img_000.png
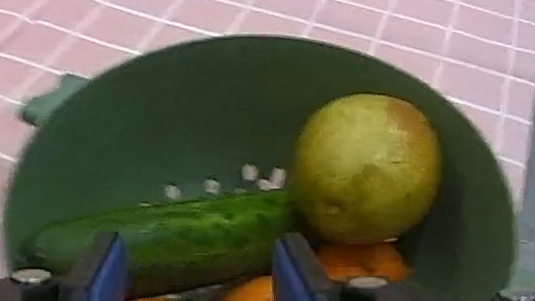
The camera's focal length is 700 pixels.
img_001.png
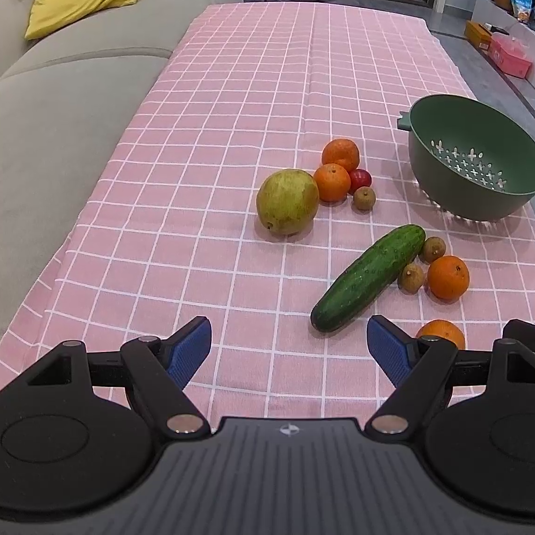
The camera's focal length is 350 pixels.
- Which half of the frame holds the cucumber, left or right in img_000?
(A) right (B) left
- (B)
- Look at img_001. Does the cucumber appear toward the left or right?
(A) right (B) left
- (A)
